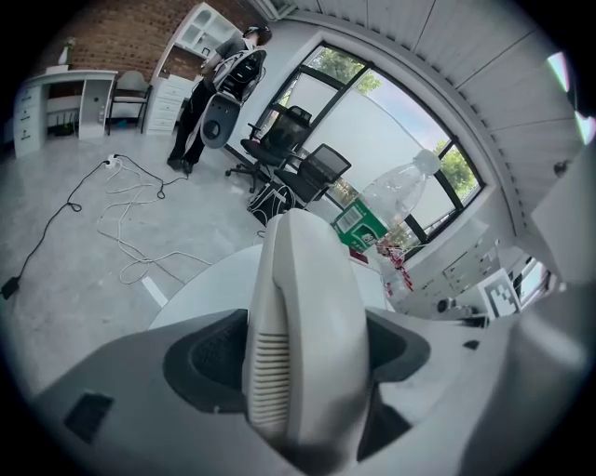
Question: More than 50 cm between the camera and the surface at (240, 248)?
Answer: yes

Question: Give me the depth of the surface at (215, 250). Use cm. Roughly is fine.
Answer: approx. 85 cm

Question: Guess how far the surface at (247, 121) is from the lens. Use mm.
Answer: approx. 1792 mm

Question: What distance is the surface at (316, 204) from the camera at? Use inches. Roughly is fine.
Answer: approx. 80 in

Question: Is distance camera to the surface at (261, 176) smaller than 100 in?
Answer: yes

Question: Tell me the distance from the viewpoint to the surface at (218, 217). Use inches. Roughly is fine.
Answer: approx. 41 in

